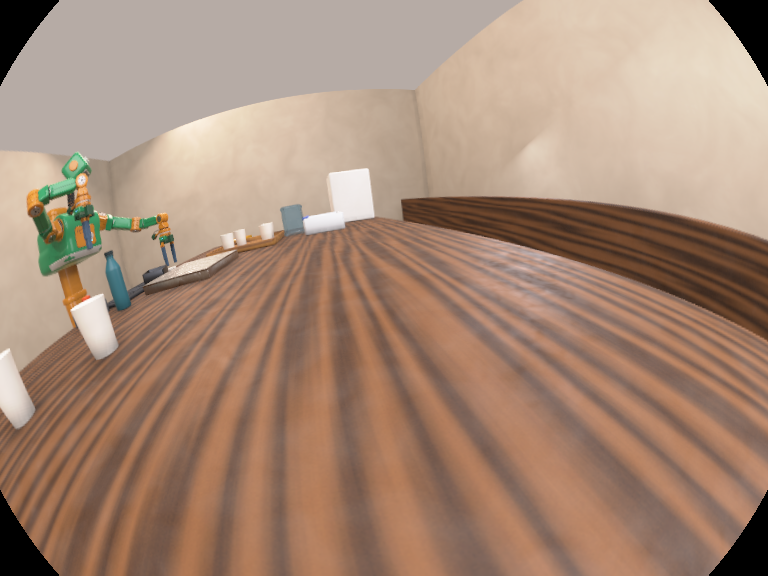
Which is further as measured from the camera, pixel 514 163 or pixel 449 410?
pixel 514 163

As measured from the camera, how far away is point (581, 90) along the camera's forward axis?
33.02 inches

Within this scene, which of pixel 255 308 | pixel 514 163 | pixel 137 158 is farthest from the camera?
pixel 137 158

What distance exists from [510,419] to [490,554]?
0.089 metres

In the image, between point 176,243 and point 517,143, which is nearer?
point 517,143

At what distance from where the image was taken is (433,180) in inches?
114.00

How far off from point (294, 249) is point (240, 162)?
7.719 ft

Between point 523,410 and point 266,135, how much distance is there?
10.553ft

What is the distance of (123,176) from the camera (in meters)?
1.921

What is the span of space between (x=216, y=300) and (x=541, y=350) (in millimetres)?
543

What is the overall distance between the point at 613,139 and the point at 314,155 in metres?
2.768

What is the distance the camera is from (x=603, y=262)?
0.744 meters

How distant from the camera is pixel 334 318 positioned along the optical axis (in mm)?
319

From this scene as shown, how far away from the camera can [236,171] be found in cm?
243.0

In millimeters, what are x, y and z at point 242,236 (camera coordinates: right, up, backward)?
(-823, 300, -1349)

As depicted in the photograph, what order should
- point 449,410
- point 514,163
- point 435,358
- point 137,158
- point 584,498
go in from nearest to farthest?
1. point 584,498
2. point 449,410
3. point 435,358
4. point 514,163
5. point 137,158

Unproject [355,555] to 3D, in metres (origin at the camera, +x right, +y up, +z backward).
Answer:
(-0.013, -0.120, -0.073)

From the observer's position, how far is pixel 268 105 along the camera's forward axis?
2.280 metres

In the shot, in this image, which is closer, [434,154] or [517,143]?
[517,143]

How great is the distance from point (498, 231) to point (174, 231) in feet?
11.009

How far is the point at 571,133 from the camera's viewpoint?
104.1 cm

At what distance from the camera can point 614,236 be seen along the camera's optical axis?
26.40 inches

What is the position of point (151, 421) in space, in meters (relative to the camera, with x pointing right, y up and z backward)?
(-0.207, -0.119, -0.145)
